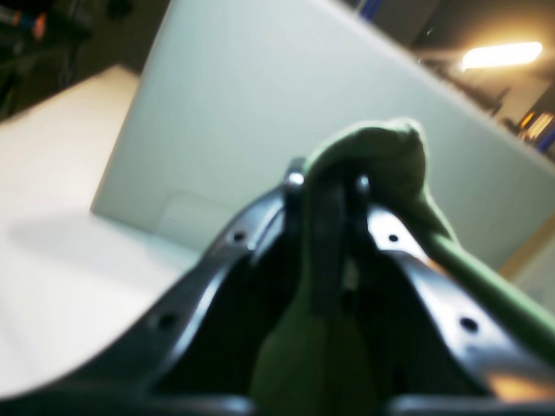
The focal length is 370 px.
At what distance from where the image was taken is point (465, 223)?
657mm

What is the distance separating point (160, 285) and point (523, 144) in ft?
2.062

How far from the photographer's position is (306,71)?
1.679ft

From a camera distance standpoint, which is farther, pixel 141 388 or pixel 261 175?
pixel 261 175

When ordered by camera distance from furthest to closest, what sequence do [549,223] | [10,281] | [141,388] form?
[549,223], [10,281], [141,388]

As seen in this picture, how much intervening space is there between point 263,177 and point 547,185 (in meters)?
0.523

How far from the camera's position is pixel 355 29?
0.486 m

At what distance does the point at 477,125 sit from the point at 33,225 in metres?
0.671

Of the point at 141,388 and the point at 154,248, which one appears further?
the point at 154,248

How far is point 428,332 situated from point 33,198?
2.157ft

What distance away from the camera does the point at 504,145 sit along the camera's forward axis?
586 mm

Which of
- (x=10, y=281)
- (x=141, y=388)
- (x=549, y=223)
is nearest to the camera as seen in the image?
(x=141, y=388)

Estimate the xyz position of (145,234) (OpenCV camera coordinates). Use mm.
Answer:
(-213, 43, 631)

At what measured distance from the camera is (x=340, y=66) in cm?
50.8

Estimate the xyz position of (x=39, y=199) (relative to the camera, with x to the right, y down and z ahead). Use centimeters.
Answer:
(-35.4, -1.3, 59.5)

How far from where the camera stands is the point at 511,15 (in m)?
3.098

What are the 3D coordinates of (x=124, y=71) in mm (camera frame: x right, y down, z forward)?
(-519, -468, 1323)

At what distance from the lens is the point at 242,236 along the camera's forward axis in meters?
0.089

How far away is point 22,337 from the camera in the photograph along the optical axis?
414 mm

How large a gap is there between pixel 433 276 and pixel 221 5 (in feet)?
1.625

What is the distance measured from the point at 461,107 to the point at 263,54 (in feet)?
1.015

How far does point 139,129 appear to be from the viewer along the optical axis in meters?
0.548
